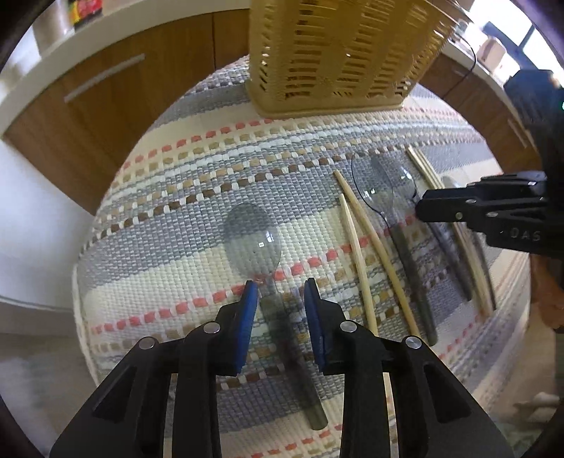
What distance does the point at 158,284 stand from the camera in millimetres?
121

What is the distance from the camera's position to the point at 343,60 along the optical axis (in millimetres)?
121

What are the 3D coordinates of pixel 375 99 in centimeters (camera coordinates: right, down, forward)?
(9.6, -13.8, 17.6)

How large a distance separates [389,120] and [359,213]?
132mm

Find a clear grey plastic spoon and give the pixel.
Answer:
(254, 240)

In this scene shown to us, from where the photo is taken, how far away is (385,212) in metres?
0.155

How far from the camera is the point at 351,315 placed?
0.427ft

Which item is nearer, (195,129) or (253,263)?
(253,263)

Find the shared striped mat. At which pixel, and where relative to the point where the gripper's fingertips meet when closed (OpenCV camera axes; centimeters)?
(176, 254), offset (-6.8, -2.2, -0.2)

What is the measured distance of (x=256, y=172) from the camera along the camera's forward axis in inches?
5.99

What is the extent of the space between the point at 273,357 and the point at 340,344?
62 millimetres

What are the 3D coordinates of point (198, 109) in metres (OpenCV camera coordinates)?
(-0.076, -0.114, 0.165)

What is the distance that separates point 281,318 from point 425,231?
13.8 cm

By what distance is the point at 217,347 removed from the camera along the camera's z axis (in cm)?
7.1

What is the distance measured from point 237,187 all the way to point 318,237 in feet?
0.213

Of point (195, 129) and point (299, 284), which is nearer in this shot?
point (299, 284)

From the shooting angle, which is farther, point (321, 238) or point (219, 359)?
point (321, 238)

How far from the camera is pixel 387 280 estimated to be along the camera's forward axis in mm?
140

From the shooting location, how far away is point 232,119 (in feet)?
0.541
